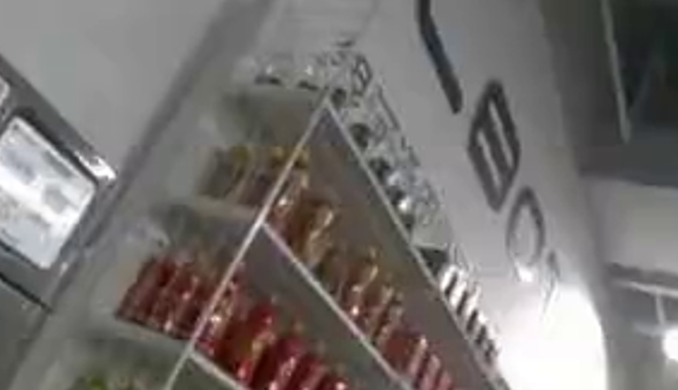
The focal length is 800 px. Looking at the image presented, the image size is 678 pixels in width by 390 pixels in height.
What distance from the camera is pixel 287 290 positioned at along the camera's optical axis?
1.973 meters

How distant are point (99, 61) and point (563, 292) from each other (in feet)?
12.809

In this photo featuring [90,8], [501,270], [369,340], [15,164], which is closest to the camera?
[15,164]

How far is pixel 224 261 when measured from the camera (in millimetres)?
1816

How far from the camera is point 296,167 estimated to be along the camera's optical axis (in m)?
1.939

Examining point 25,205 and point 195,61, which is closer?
point 25,205

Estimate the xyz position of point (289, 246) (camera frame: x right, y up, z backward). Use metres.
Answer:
(-0.116, -0.128, -1.944)

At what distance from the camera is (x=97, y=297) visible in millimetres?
1807

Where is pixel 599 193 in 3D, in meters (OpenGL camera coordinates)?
(1.653, 0.005, -4.951)

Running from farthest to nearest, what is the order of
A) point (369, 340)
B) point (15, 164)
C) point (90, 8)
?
point (369, 340)
point (90, 8)
point (15, 164)

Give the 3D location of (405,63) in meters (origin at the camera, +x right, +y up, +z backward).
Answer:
(0.238, 0.455, -2.843)

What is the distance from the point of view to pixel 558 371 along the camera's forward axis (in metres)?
5.249

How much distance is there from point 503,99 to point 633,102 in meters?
1.548

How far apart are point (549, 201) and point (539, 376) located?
1.189 metres

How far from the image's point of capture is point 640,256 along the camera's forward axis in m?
5.340

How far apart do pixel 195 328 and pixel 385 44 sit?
54.92 inches

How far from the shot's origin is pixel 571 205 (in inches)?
188.09

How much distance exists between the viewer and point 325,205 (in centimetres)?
203.6

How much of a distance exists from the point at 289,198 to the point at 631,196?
3481mm

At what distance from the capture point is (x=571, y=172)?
4653 millimetres

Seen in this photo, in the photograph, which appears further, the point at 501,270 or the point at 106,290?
the point at 501,270

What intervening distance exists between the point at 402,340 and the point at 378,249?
1.463 ft
